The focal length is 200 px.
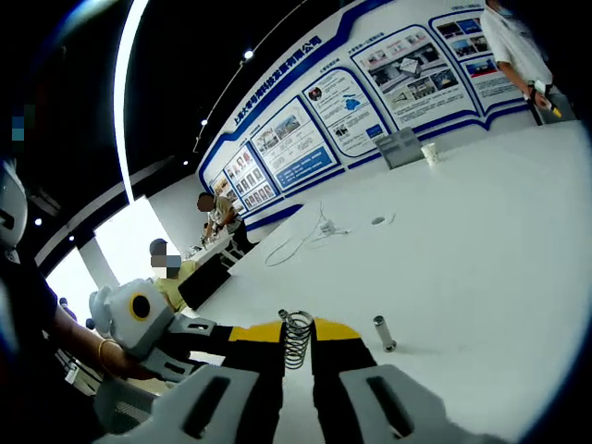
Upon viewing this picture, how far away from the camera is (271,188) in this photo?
327.2 centimetres

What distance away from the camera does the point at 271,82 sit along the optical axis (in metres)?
2.085

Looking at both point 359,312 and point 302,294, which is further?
point 302,294

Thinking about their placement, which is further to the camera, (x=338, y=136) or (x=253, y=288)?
(x=338, y=136)

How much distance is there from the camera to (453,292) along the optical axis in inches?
7.30

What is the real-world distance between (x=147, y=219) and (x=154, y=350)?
15.718 feet

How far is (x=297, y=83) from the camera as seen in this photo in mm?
1938

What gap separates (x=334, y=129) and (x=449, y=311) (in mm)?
2334

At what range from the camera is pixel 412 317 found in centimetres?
20.0

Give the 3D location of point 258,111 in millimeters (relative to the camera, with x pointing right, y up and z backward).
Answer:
(-613, 1756, -2485)

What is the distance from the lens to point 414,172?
0.699 m

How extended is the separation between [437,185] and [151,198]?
5.131 meters

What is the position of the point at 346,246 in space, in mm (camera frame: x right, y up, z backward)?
(119, -45, -485)

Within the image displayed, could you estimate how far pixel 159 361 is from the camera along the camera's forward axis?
0.374 feet

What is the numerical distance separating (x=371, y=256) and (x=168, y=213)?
4.863 metres

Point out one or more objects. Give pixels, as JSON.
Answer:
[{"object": "spring", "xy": [296, 339]}]

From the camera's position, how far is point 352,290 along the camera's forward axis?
320 mm

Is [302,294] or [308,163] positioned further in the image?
[308,163]
